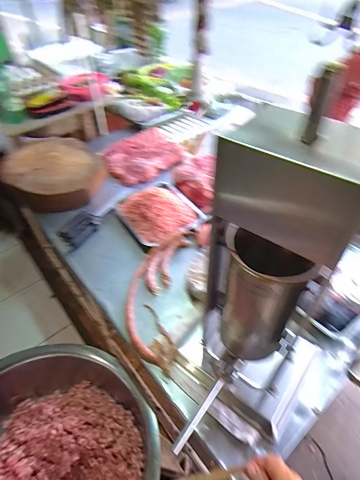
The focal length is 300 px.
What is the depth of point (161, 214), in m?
1.094
